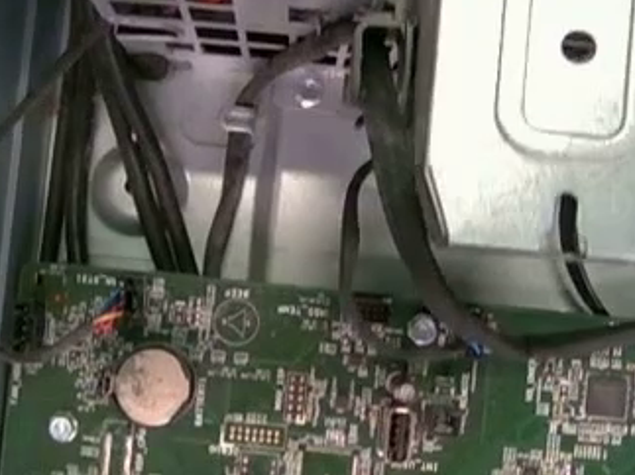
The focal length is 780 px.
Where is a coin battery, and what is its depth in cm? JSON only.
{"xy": [152, 379], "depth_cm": 20.6}
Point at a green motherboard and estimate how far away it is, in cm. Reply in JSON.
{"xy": [523, 434], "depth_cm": 21.3}
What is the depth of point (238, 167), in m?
0.229
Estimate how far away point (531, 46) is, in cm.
13.2
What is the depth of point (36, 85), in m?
0.192
